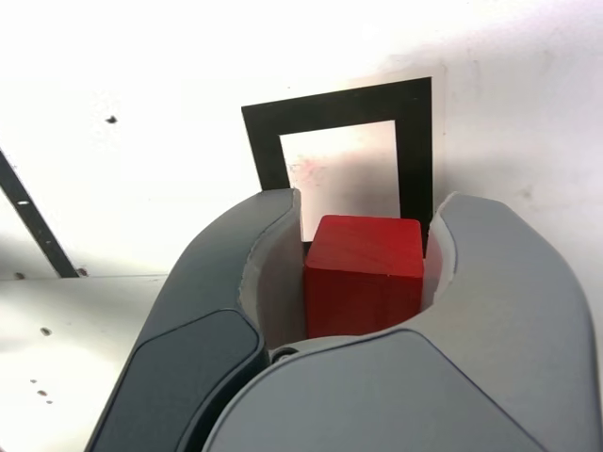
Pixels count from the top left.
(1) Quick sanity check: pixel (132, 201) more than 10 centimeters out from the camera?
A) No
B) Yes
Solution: B
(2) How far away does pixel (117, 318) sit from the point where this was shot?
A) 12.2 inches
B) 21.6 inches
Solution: A
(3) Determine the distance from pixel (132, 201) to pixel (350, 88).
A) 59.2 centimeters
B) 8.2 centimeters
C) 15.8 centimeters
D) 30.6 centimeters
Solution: C
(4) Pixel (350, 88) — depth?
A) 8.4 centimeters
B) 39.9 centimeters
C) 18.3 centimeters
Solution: C
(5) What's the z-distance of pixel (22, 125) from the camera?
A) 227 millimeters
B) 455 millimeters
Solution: A
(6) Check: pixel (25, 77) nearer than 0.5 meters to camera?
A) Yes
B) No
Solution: A
